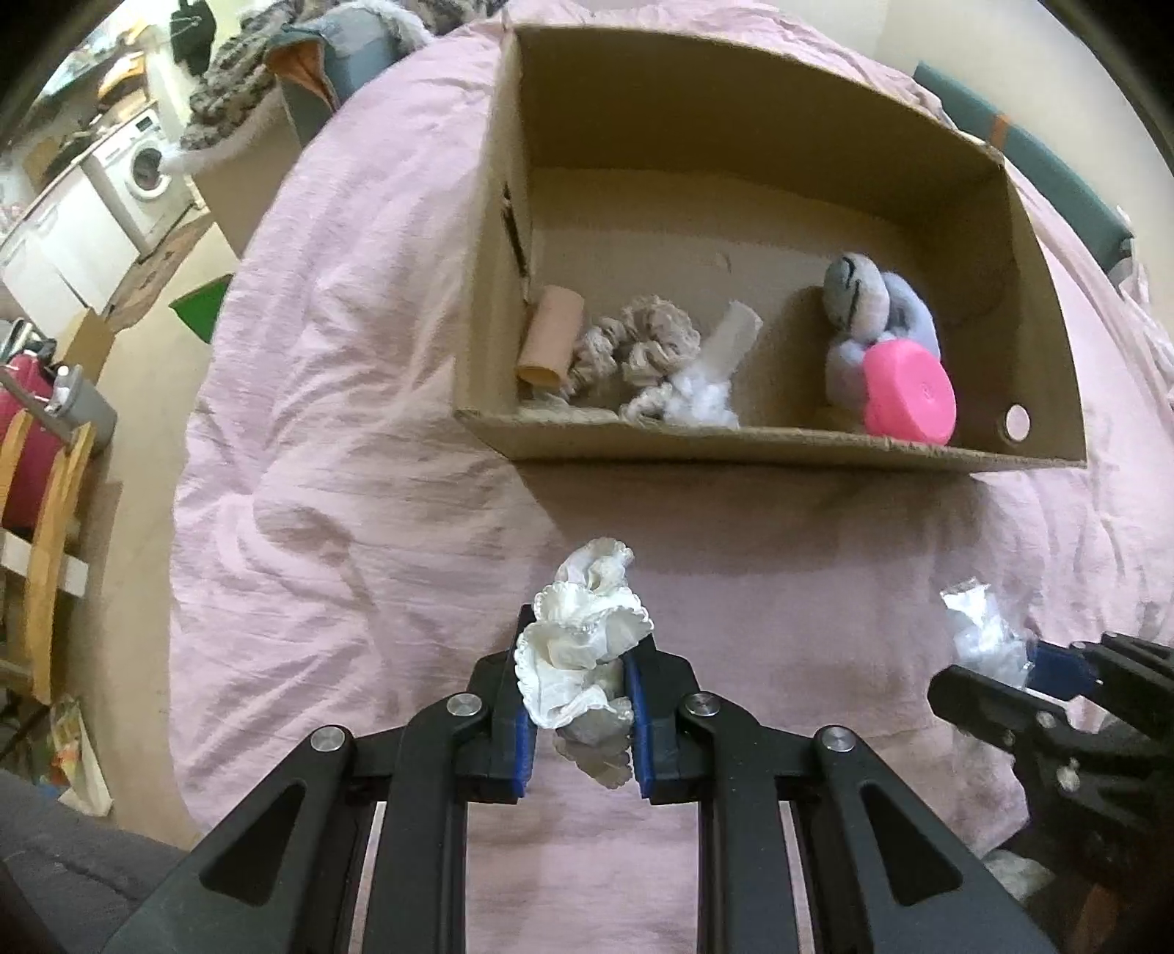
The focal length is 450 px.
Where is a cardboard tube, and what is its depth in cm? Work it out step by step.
Location: (551, 338)
Edge pixels: (527, 331), (575, 345)
Apparent size = √((575 - 527)² + (345 - 331)²) = 50 px
Real size ≈ 2.2 cm
Depth = focal length × real size / apparent size = 450 × 2.2 / 50 = 19.8 cm
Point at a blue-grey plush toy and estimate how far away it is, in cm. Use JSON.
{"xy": [872, 315], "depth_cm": 15.6}
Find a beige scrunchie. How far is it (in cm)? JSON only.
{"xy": [638, 348], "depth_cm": 17.6}
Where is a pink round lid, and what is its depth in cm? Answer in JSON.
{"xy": [910, 392], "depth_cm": 13.1}
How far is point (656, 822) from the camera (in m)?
0.133
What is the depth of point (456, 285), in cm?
23.4
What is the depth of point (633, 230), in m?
0.210
